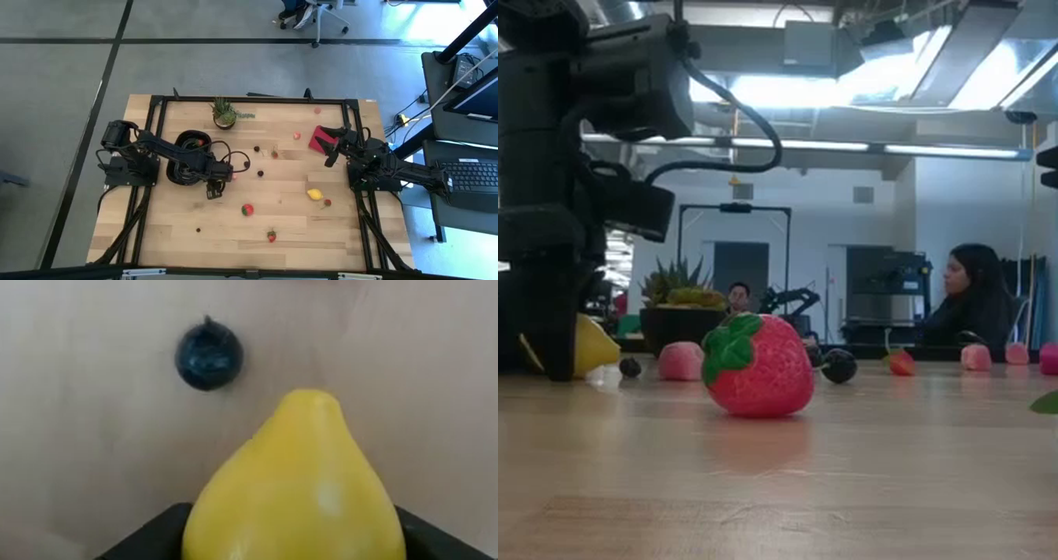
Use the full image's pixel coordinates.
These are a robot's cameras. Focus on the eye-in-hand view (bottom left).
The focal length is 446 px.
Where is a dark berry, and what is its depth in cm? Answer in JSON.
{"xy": [210, 351], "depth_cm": 9.8}
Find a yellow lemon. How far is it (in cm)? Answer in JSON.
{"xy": [292, 542], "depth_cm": 7.6}
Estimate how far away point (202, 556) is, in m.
0.08
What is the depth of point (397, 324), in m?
0.10
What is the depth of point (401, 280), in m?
0.10
